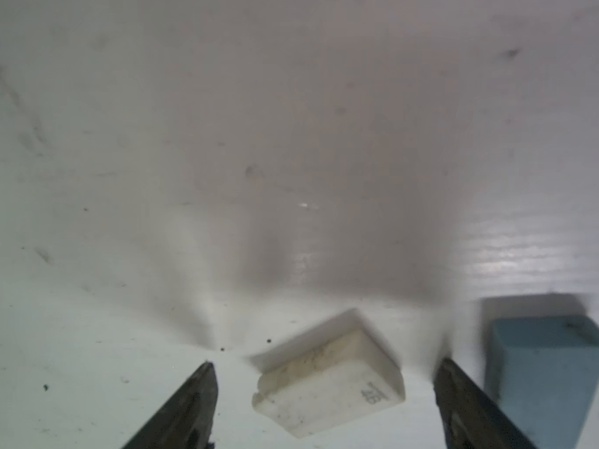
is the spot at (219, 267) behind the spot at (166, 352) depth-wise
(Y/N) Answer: N
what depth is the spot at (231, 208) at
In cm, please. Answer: approximately 7.8 cm
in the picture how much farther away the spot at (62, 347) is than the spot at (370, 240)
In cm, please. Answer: approximately 5.0 cm
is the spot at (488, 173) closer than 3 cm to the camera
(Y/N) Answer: N
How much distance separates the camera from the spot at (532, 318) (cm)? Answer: approximately 7.5 cm
